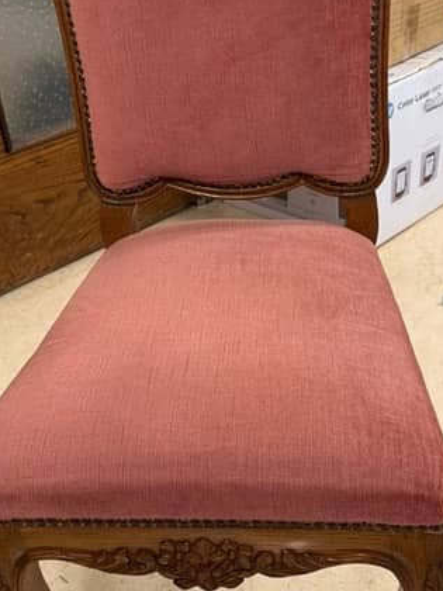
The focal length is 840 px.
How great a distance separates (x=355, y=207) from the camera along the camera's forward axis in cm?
114

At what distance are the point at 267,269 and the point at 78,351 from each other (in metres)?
0.25

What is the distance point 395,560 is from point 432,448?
0.40ft

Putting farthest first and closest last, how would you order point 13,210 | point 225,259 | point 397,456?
point 13,210
point 225,259
point 397,456

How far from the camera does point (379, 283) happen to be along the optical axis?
3.38 ft

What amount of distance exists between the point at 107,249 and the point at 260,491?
513mm

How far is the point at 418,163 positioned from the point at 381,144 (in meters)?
1.04

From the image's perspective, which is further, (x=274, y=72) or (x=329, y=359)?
(x=274, y=72)

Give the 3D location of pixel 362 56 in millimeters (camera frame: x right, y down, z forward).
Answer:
(178, -301, 1047)

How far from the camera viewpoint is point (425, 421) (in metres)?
0.81

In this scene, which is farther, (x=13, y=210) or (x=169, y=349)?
(x=13, y=210)

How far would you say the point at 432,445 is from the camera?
786 mm

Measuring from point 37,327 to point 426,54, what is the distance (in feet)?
3.91

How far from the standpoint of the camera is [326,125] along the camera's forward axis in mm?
1085

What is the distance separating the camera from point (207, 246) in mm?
1079

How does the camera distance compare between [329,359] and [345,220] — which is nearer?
[329,359]

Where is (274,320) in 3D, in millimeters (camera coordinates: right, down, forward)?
(59, 27, 917)

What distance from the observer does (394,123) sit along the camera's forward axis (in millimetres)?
1968

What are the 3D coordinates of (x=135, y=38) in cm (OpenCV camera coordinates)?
(-11, -32, 105)

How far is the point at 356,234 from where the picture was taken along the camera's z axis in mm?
1128

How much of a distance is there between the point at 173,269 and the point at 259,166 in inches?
8.1

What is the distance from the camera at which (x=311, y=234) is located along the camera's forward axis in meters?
1.11

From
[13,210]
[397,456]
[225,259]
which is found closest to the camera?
[397,456]
